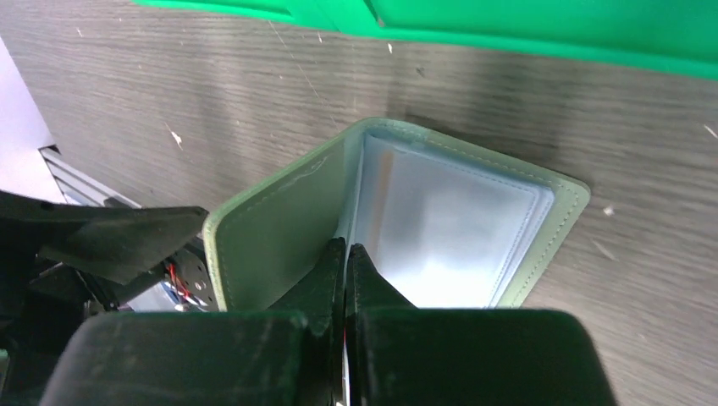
[request] Report the point-to-point distance between the point at (510, 24) and the point at (581, 187). Use cm. Format: JSON
[reply] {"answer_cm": 6.6}
[request] Report the point-to-point distance between the point at (424, 326) and the point at (100, 59). Use cm. Format: JSON
[reply] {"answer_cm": 35.1}
[request] Report the point-to-point distance between the point at (71, 206) and the point at (253, 31). Use cm. Format: JSON
[reply] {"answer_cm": 13.7}
[request] For this image, determine the depth of the point at (100, 59). Use cm. Format: JSON
[reply] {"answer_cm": 28.6}
[request] How far back from the lens is the point at (711, 108)? Use cm. Format: JSON
[reply] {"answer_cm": 9.3}
[request] Estimate the extra distance from the camera to the point at (253, 31) compared with the point at (581, 187). Use cm. Format: JSON
[reply] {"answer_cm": 5.6}
